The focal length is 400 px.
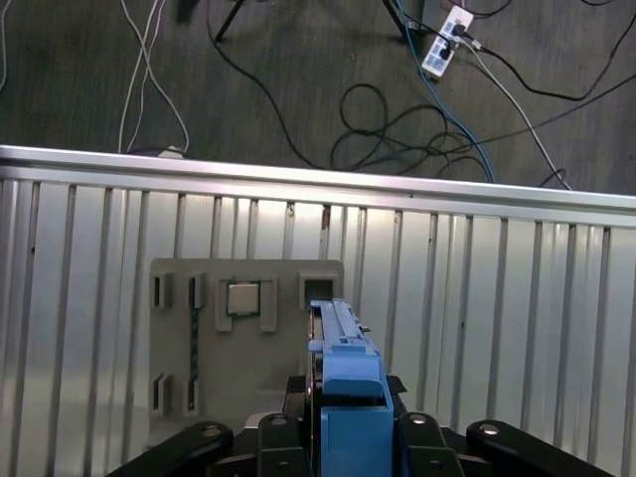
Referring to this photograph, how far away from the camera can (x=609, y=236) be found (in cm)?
44.5

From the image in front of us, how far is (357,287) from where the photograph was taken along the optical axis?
1.436 ft

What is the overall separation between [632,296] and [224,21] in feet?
4.328

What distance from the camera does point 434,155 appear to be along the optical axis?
50.90 inches

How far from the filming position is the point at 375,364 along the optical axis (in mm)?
126

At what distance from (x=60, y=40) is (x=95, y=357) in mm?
1295

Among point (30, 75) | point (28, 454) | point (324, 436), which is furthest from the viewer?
point (30, 75)

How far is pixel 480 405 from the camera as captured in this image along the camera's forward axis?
0.438 metres

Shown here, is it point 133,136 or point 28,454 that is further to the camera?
point 133,136

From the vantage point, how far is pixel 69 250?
1.414 ft

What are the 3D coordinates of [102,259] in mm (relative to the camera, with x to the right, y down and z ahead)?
(-234, 19, 431)

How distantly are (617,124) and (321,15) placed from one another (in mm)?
1061

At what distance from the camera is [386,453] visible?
114 mm

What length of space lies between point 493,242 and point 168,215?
0.362m

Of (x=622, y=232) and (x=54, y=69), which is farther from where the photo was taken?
(x=54, y=69)

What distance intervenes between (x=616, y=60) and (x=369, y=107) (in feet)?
2.833

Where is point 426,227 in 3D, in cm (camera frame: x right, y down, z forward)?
(12.4, -1.8, 43.9)

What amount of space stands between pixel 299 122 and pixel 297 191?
0.912 m

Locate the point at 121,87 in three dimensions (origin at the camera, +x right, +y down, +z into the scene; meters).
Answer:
(-0.632, -0.505, 1.274)

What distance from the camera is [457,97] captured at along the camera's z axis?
129.7 centimetres

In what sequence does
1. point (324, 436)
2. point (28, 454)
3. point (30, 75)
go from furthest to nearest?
point (30, 75), point (28, 454), point (324, 436)

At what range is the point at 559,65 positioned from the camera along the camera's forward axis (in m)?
1.315

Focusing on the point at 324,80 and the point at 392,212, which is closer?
the point at 392,212
